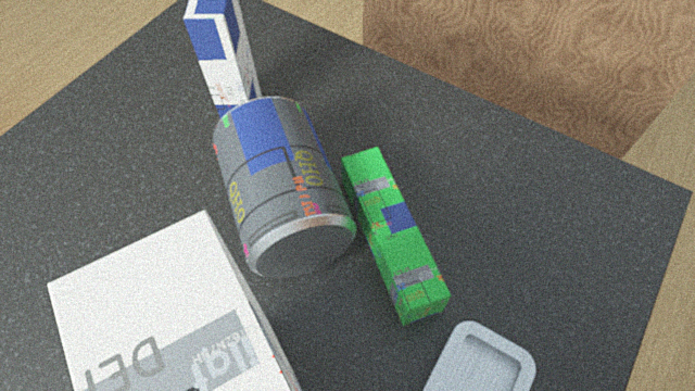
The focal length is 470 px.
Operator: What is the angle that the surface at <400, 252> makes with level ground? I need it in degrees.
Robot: 0
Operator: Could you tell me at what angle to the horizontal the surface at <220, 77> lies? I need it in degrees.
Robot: 90
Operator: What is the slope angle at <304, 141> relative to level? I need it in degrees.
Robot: 39
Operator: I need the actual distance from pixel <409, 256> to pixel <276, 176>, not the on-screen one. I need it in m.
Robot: 0.101
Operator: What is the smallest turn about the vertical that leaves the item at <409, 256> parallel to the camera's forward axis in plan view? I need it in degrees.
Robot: 19
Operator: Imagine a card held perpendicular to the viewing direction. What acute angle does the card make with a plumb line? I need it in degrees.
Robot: 59
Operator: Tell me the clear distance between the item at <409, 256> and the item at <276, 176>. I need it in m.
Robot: 0.011
